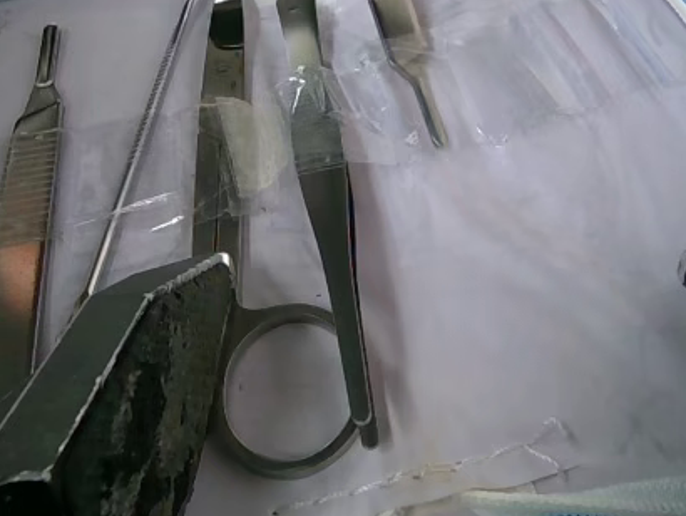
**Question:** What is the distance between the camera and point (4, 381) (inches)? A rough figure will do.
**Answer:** Estimated at 4 in.

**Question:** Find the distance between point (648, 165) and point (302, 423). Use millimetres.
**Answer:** Around 71 mm, point to point.

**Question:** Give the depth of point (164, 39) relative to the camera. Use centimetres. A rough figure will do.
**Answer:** That's 14 cm.

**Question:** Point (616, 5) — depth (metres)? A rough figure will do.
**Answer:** Roughly 0.13 m from the viewpoint.

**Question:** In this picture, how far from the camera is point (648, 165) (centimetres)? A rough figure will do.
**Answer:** It's roughly 11 cm from the lens.

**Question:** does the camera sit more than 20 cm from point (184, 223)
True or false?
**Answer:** False

